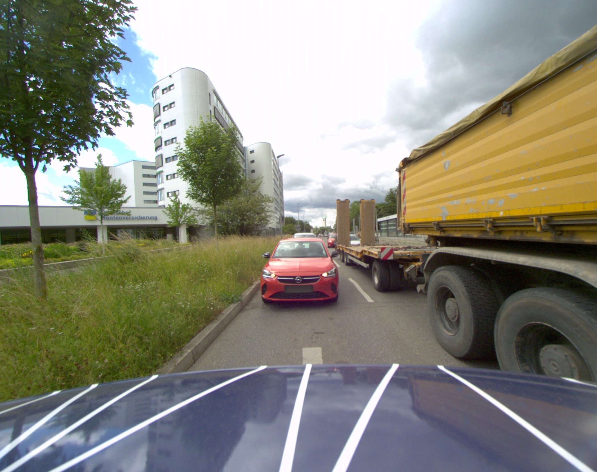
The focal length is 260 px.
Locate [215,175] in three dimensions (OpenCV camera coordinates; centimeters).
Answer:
(-367, -271, 1160)

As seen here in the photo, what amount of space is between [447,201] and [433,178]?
18.1 inches

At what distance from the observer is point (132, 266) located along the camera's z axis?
7600 millimetres

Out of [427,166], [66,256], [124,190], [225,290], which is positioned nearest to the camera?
[427,166]

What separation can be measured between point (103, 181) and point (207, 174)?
10671mm

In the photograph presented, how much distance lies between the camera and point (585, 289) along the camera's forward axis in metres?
1.56

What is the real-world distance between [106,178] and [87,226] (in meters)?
24.5

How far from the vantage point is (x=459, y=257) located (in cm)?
363

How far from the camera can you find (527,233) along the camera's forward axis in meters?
1.75

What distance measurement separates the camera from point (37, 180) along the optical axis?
453cm

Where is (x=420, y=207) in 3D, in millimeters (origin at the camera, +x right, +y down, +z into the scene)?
(1685, -387, 3439)

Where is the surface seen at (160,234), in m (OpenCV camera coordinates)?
(-23.27, -0.25, 44.64)

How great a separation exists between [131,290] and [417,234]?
6142 mm

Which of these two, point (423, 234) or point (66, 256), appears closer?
point (423, 234)

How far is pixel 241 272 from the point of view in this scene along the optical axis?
825 centimetres

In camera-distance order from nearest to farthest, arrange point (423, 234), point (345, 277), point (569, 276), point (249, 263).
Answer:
point (569, 276) < point (423, 234) < point (249, 263) < point (345, 277)

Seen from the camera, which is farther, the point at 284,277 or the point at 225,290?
the point at 225,290

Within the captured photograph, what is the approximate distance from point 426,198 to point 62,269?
16.9m

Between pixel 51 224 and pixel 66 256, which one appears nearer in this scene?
pixel 66 256

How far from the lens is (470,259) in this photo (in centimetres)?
313

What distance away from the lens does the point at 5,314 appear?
3.95 meters

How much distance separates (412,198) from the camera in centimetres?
372

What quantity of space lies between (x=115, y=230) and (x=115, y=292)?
4870 centimetres
